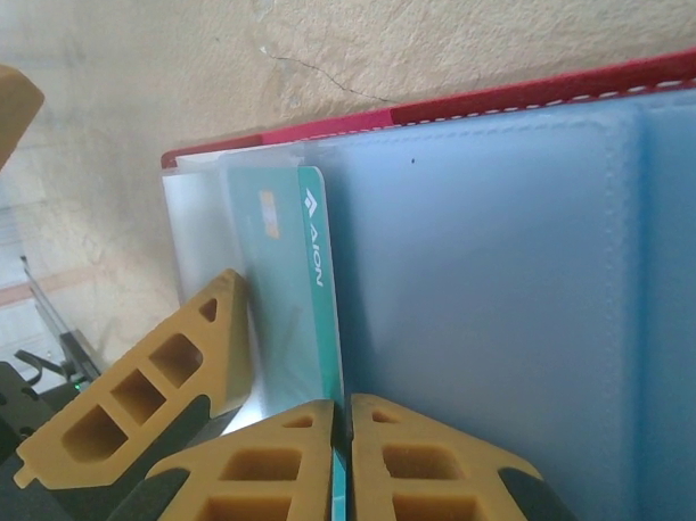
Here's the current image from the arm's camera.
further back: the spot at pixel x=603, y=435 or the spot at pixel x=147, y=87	the spot at pixel x=147, y=87
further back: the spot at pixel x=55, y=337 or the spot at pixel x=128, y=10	the spot at pixel x=55, y=337
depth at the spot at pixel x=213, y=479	2.4 in
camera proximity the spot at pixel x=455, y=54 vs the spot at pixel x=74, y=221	the spot at pixel x=455, y=54
